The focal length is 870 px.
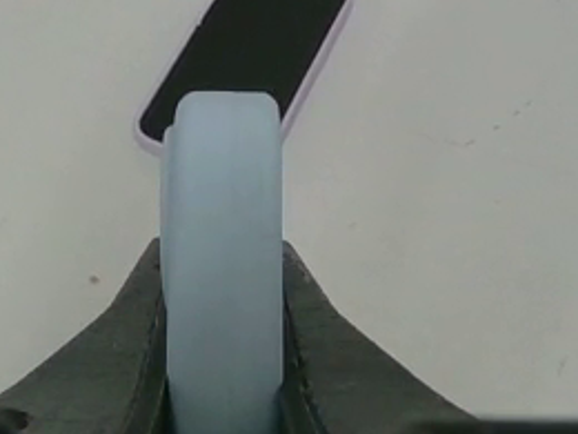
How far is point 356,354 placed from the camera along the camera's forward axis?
0.10 metres

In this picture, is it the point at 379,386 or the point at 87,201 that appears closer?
the point at 379,386

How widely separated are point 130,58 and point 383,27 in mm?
148

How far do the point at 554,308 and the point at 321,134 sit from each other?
5.78 inches

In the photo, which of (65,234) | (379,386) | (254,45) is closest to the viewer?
(379,386)

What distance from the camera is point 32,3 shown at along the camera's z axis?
50.0 centimetres

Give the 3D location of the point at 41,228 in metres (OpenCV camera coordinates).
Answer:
(-0.126, 0.005, 0.436)

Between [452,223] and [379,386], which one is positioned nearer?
[379,386]

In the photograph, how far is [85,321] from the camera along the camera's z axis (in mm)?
415

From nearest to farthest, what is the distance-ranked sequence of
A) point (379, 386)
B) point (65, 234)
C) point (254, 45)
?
point (379, 386)
point (65, 234)
point (254, 45)

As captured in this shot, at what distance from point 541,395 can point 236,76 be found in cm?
22.3

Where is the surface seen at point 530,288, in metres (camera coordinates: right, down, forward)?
(0.118, 0.034, 0.438)

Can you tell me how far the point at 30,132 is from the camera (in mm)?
461

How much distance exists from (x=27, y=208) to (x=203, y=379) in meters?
0.37

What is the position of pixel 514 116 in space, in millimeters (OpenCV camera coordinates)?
(123, -55, 483)

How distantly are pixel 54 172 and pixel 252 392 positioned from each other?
38.3 cm

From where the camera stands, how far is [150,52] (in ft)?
1.60

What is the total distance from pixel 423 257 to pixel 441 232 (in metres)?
0.02

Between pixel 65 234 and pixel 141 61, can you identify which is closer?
pixel 65 234

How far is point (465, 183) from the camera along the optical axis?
462mm

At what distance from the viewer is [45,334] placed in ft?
1.35

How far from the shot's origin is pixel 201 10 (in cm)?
50.6

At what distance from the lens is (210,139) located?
0.324ft
